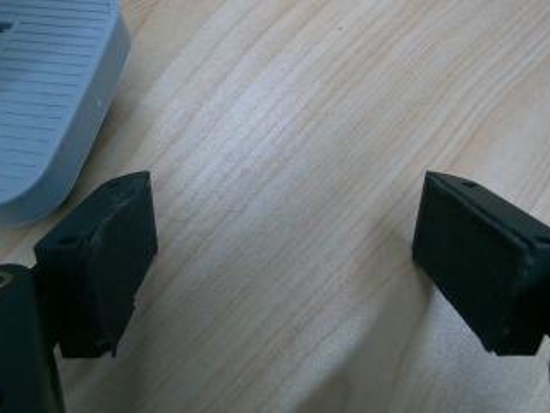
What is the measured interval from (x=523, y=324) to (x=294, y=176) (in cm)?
6.7

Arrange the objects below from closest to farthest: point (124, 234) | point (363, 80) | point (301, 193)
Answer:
point (124, 234) → point (301, 193) → point (363, 80)

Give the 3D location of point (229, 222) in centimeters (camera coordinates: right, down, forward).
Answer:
(-1.3, 0.5, 10.6)

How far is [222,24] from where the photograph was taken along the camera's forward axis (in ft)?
0.459

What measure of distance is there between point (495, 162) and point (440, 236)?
5.4 cm

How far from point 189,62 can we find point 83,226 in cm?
8.4

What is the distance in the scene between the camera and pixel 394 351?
3.71 inches

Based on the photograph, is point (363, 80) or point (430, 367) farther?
point (363, 80)

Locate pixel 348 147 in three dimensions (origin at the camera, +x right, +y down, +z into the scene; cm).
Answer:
(2.3, -1.9, 11.9)

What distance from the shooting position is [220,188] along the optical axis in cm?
11.0

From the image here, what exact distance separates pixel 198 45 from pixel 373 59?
6.4cm

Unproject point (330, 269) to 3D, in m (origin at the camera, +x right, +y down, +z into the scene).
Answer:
(0.015, 0.017, 0.102)

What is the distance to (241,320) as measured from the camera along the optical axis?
95mm

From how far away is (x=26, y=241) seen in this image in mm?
99

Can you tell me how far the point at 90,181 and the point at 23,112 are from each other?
1.21 inches

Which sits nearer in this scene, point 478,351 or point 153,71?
point 478,351

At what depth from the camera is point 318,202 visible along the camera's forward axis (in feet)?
0.362

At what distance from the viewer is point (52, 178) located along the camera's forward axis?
0.077 meters

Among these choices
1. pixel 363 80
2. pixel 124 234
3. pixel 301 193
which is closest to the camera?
pixel 124 234

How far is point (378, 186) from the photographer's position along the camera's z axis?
114 millimetres

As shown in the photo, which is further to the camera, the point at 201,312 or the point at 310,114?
the point at 310,114

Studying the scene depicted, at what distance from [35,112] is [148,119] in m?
0.041

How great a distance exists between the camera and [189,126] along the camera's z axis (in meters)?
0.119
